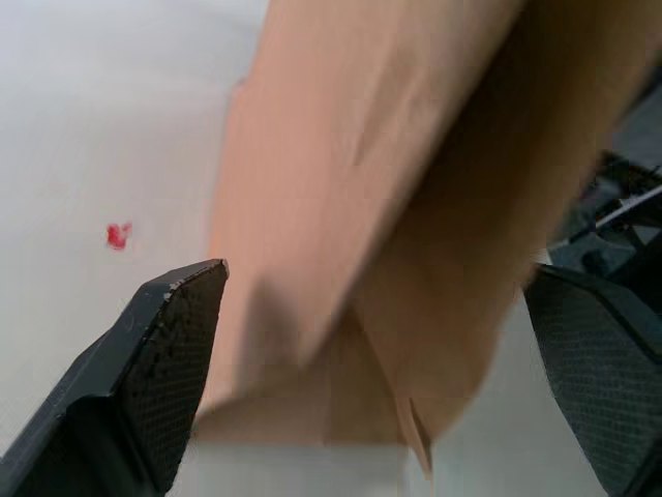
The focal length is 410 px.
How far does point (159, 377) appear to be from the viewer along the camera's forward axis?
66mm

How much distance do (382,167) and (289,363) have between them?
47mm

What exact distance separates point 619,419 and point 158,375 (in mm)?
74

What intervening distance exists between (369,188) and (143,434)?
0.051 m

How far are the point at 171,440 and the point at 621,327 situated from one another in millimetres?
77

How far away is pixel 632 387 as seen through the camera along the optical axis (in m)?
0.064

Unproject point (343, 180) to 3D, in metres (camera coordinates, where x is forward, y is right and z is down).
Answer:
(0.074, 0.003, -0.013)

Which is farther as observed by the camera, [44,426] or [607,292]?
[607,292]

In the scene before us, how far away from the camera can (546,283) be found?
86 mm

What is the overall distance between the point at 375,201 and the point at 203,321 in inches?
1.70

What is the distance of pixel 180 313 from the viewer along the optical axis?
0.073m

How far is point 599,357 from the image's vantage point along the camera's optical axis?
7.1cm

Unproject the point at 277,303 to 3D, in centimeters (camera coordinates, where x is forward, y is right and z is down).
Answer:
(9.2, -1.1, 1.1)

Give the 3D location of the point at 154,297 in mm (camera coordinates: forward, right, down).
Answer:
(70, -29, 7)

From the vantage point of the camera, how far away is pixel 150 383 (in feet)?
0.208

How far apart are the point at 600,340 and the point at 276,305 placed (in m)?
0.062

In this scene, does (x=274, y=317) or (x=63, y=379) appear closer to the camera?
(x=63, y=379)

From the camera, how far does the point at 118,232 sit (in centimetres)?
16.3

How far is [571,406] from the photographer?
78 mm

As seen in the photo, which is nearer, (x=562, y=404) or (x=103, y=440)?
(x=103, y=440)

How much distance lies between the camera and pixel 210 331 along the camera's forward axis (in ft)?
0.287
